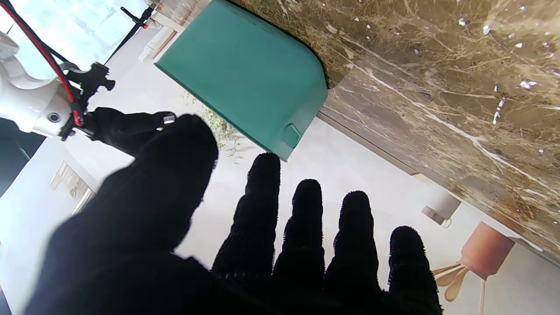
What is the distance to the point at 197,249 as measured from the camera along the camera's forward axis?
2.319 feet

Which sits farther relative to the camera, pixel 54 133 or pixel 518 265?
pixel 518 265

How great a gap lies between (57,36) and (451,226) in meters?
2.614

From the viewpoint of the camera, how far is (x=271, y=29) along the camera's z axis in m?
0.331

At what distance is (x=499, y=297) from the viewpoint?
46.8 cm

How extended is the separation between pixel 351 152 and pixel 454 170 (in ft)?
0.924

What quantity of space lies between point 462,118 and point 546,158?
0.076m

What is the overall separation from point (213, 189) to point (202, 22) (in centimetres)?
48.7

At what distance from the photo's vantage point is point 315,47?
1.042 feet

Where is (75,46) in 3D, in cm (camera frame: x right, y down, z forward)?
(-147.7, -81.9, 167.5)

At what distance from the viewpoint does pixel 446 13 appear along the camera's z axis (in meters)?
0.159

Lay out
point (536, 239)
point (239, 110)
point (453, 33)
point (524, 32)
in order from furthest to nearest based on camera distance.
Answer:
point (536, 239), point (239, 110), point (453, 33), point (524, 32)

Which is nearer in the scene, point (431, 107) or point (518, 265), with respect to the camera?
point (431, 107)

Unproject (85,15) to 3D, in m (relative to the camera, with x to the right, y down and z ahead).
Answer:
(-1.438, -1.063, 1.710)

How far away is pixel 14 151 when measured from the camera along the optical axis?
235.9cm

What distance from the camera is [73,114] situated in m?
0.325

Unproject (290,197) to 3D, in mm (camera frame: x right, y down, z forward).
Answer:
(19, 100, 655)

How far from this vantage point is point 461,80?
201mm

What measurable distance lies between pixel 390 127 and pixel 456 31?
0.238 m

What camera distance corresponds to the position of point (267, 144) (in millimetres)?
328

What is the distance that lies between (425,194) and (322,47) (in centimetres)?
44.0

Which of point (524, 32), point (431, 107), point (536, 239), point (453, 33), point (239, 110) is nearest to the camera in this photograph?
point (524, 32)

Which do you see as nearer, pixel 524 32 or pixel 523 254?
pixel 524 32
